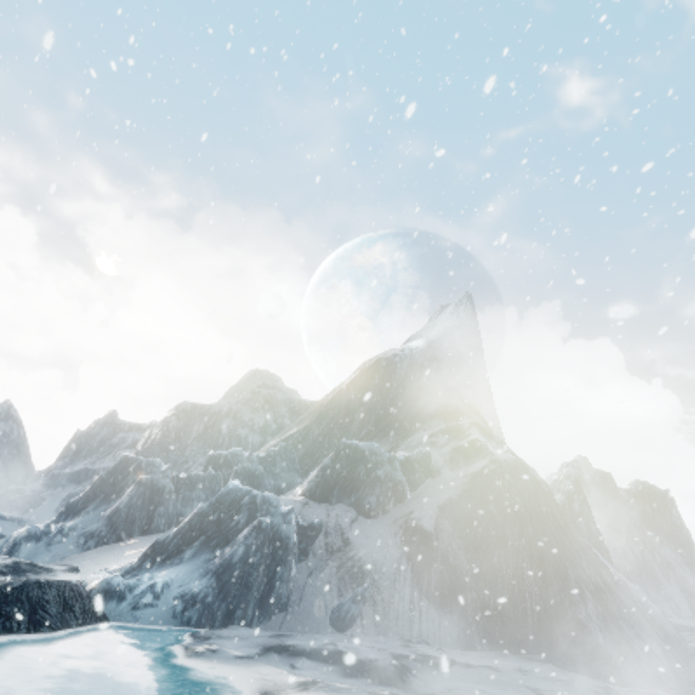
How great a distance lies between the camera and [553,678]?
18696 millimetres

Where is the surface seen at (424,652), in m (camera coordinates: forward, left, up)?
(19.47, -2.85, -11.38)

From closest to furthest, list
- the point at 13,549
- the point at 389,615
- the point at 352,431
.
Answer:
the point at 389,615, the point at 13,549, the point at 352,431

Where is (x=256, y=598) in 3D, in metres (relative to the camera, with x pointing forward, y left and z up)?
(23.07, 3.73, -10.80)

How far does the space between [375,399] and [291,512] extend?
25.5 metres

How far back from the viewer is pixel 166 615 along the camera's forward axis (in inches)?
818

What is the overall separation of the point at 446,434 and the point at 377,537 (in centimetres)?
1449

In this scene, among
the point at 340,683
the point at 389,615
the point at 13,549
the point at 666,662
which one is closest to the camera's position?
the point at 340,683

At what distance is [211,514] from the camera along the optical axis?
26.8m

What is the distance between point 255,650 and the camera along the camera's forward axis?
1696 cm

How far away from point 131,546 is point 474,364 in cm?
3802

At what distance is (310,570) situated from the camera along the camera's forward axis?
85.1 feet

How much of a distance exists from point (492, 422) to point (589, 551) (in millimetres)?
24784

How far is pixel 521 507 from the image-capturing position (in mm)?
29902

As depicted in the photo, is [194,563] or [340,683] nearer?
[340,683]

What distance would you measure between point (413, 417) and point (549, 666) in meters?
27.6

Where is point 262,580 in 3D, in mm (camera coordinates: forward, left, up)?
(23681, 3600, -10316)

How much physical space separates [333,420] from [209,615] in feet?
97.9

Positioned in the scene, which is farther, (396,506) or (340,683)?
(396,506)

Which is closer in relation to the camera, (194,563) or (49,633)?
(49,633)

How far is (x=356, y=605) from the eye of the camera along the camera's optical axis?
23.7m

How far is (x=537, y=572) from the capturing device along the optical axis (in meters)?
26.6

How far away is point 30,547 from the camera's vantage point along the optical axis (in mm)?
31366
